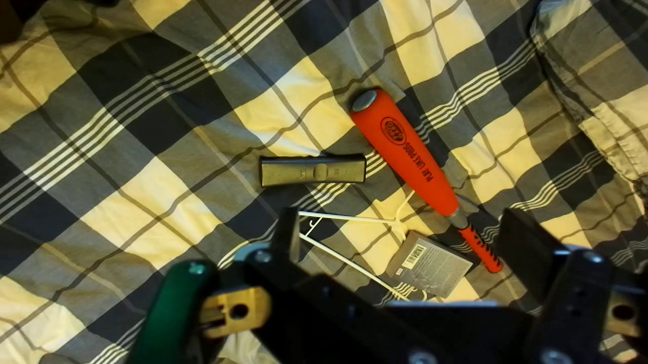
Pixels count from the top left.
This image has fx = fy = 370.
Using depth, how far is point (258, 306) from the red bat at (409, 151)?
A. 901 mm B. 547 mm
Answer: B. 547 mm
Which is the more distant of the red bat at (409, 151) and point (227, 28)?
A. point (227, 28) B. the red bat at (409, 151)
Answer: B. the red bat at (409, 151)
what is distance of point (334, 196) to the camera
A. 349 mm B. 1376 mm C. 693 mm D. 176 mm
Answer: C. 693 mm
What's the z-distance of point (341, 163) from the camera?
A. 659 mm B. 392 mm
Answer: A. 659 mm
